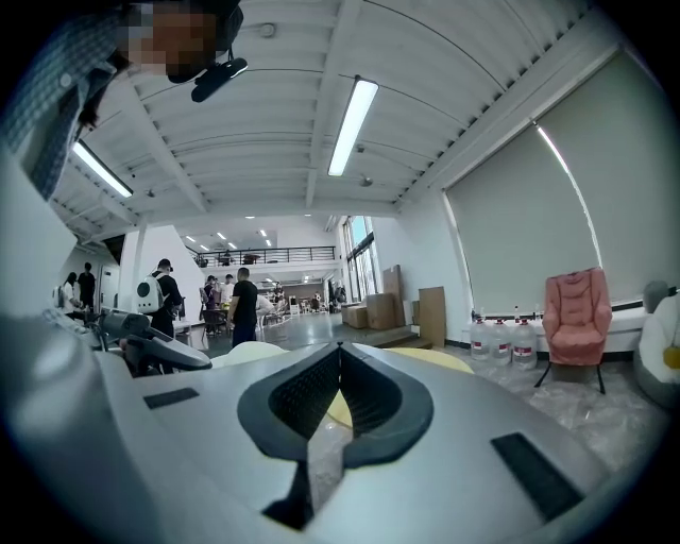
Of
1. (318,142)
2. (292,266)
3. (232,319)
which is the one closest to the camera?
(318,142)

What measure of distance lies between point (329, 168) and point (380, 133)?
0.754 metres

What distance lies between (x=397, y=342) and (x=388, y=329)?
0.370 metres

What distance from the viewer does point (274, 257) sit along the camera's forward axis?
15.999 feet

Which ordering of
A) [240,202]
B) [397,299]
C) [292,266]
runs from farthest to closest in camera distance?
[292,266]
[397,299]
[240,202]

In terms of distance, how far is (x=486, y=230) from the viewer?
169.4cm

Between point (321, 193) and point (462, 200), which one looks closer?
point (462, 200)

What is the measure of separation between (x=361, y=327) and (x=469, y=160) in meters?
3.474

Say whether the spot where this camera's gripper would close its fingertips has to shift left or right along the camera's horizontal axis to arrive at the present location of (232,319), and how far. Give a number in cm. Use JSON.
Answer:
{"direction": "left", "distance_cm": 150.0}

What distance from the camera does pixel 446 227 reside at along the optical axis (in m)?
2.183

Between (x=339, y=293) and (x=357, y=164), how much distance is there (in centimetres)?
378.2

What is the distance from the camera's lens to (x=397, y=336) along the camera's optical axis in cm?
263.5

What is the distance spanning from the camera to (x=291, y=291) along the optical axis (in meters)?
5.195

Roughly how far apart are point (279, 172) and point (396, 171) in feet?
5.831

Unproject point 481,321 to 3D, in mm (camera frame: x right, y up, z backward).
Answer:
(1764, -689, -1596)

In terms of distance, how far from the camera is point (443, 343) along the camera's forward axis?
2.140 m

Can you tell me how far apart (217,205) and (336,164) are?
2239mm

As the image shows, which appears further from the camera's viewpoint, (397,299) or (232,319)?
(397,299)

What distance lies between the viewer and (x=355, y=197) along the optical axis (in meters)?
2.910

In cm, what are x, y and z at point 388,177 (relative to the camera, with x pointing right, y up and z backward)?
(77.3, 146.8, -242.2)

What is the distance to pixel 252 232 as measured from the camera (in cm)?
469.6

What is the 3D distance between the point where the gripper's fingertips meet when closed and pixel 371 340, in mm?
2767

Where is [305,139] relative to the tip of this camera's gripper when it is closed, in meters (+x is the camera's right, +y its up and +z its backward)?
(-0.412, 1.530, -1.464)

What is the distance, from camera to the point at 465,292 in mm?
1950

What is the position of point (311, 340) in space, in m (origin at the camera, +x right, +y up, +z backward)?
(-0.530, -1.320, -2.713)

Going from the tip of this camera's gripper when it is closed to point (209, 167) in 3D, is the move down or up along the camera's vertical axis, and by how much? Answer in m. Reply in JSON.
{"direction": "up", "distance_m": 1.376}
